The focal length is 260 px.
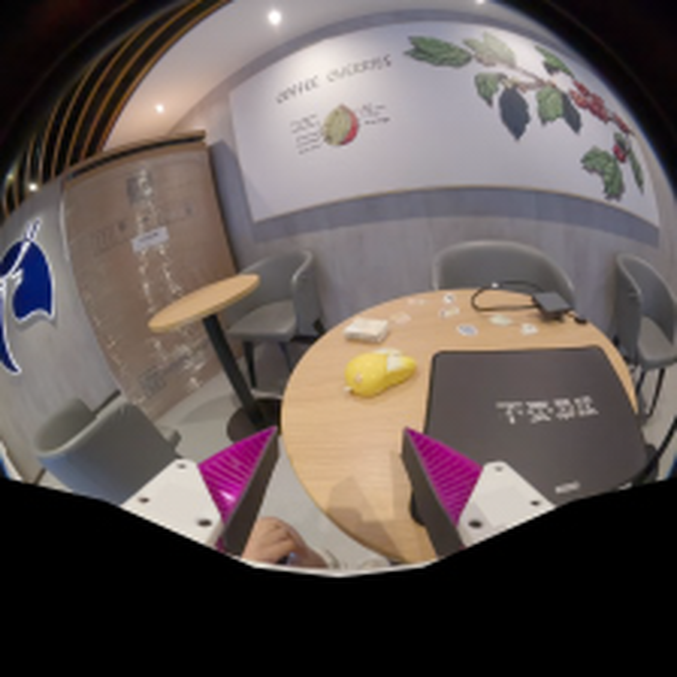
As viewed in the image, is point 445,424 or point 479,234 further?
point 479,234

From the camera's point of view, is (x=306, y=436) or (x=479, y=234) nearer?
(x=306, y=436)

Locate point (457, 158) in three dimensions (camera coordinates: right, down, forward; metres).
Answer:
(0.588, -0.885, 0.981)

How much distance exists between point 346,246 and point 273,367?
3.389 ft

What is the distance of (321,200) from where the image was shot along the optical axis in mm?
1450

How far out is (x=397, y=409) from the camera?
277 mm

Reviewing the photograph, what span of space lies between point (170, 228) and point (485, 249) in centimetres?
193.5

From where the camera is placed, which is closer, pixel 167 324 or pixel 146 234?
pixel 167 324

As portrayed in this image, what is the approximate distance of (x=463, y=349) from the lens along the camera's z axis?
348 millimetres

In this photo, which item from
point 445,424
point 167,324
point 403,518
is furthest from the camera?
point 167,324

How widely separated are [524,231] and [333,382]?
1328 mm

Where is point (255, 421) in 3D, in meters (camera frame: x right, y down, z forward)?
(-0.467, 0.468, 1.376)

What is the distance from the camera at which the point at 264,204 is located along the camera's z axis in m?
1.632

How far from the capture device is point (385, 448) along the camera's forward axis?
0.233 meters

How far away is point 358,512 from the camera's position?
17.8 cm

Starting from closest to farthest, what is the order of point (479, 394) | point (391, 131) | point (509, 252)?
point (479, 394)
point (509, 252)
point (391, 131)

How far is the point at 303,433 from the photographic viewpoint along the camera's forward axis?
273 mm

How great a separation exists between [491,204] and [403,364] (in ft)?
4.054

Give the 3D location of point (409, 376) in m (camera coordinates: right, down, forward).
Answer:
(0.088, 0.048, 0.320)

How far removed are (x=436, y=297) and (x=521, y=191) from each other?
1040 millimetres

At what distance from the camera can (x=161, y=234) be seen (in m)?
1.419

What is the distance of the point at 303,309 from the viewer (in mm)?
1492

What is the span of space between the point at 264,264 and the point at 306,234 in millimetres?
390
